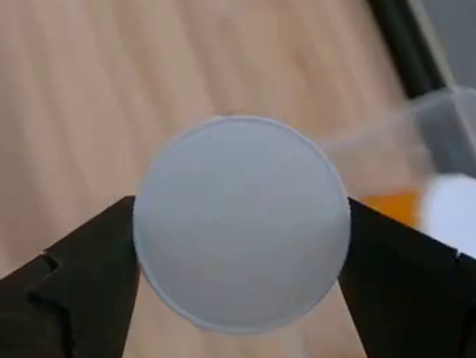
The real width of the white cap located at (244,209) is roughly 4.4 cm.
